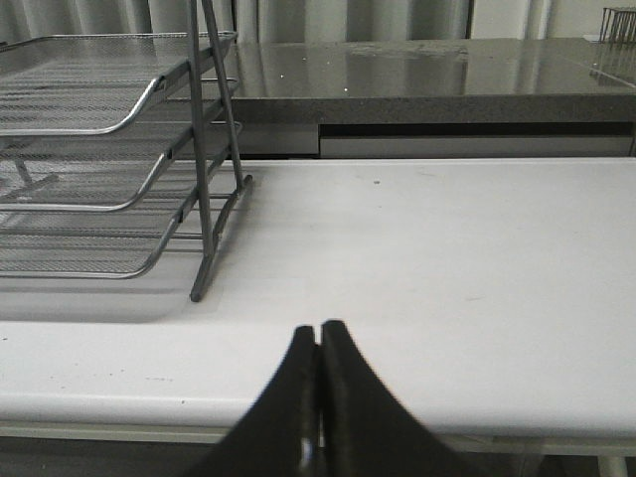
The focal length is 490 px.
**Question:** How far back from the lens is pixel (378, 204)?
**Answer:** Estimated at 611 millimetres.

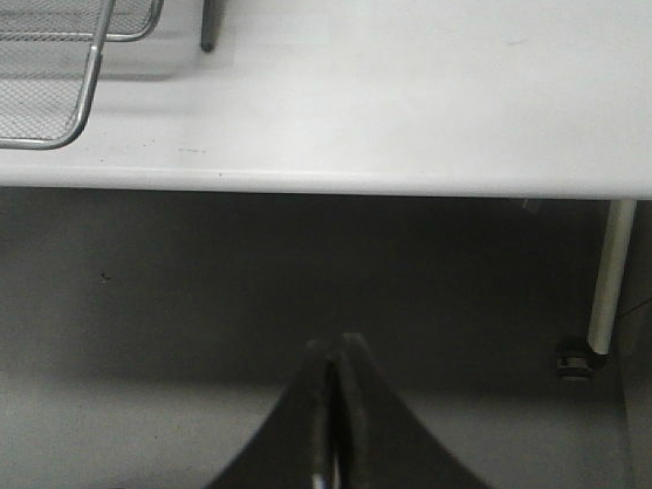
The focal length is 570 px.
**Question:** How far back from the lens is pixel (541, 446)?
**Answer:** Estimated at 1035 millimetres.

